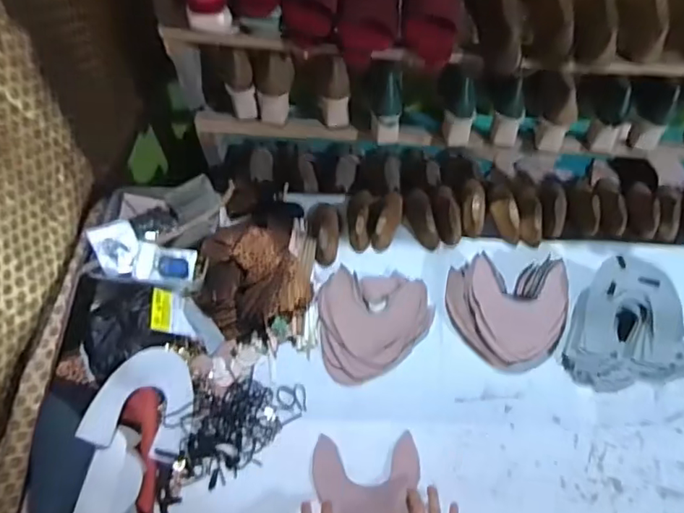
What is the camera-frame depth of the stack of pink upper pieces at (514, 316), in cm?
93.5
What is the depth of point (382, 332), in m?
0.93
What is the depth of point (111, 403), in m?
0.83
